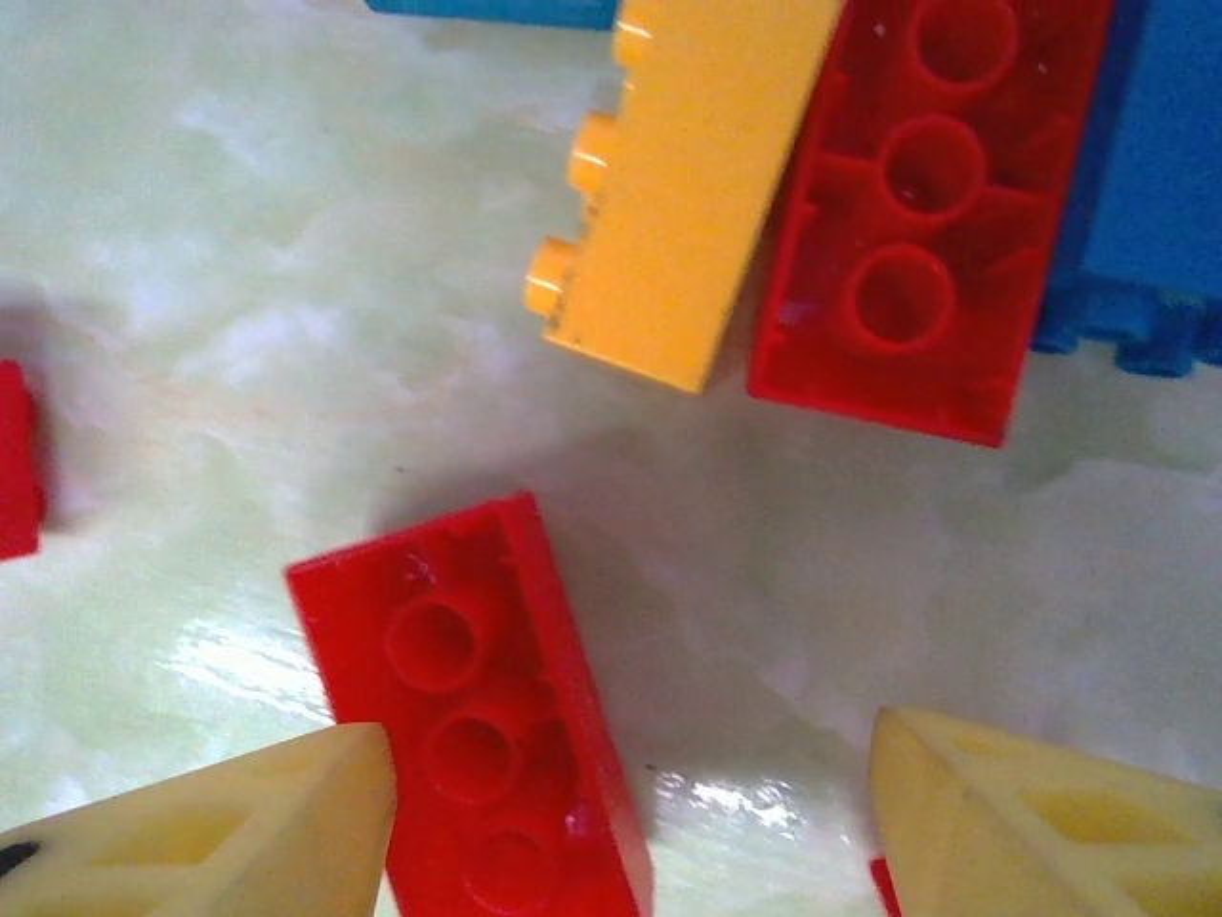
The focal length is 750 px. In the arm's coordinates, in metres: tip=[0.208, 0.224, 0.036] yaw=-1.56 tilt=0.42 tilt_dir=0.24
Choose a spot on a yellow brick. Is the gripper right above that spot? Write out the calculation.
Yellow brick: at (676, 180)
Spot straight below the gripper: (645, 683)
Offset right in the image ≈ 0.007 m
Offset up in the image ≈ 0.068 m
Image right, in the arm's axes = (cos(yaw), sin(yaw)) = (cos(-1.56), sin(-1.56)) = (0.011, -1.000)
Image up, in the arm's axes = (-sin(yaw), cos(yaw)) = (1.000, 0.011)
Move = offset right × image right + offset up × image up = 0.007 × (0.011, -1.000) + 0.068 × (1.000, 0.011) = (0.068, -0.006) m
New position = tip + move = (0.208, 0.224) + (0.068, -0.006) = (0.276, 0.218) m
Length of the move = √(0.068² + (-0.006)²) = 0.068 m
Lined up (within 0.02 m)? 0.068 ≥ 0.02, so no
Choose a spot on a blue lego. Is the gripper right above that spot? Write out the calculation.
Blue lego: at (1135, 281)
Spot straight below the gripper: (645, 683)
Offset right in the image ≈ 0.057 m
Offset up in the image ≈ 0.055 m
Image right, in the arm's axes = (cos(yaw), sin(yaw)) = (cos(-1.56), sin(-1.56)) = (0.011, -1.000)
Image up, in the arm's axes = (-sin(yaw), cos(yaw)) = (1.000, 0.011)
Move = offset right × image right + offset up × image up = 0.057 × (0.011, -1.000) + 0.055 × (1.000, 0.011) = (0.056, -0.056) m
New position = tip + move = (0.208, 0.224) + (0.056, -0.056) = (0.264, 0.168) m
Length of the move = √(0.056² + (-0.056)²) = 0.079 m
Lined up (within 0.02 m)? 0.079 ≥ 0.02, so no
